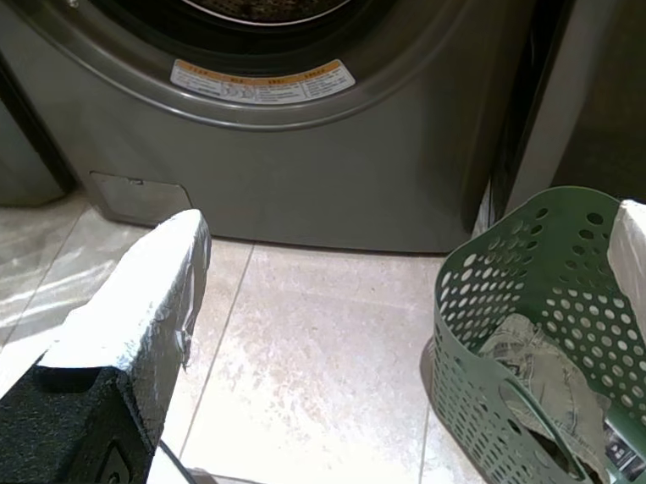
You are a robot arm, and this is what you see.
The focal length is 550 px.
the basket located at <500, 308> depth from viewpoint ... 31 inches.
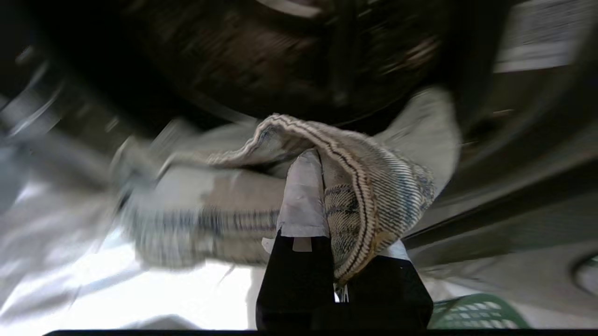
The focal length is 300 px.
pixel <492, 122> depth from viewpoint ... 12 inches.
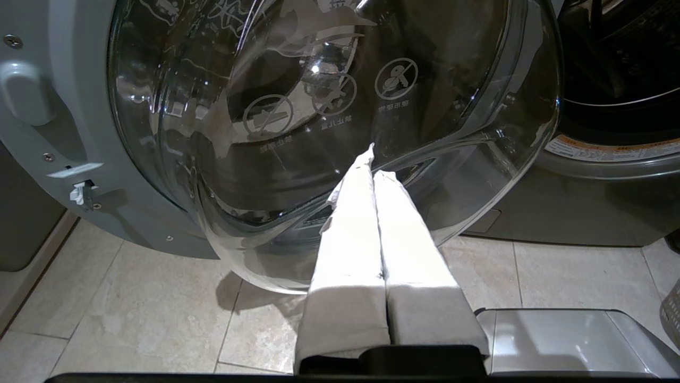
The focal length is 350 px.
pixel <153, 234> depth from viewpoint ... 15 inches.
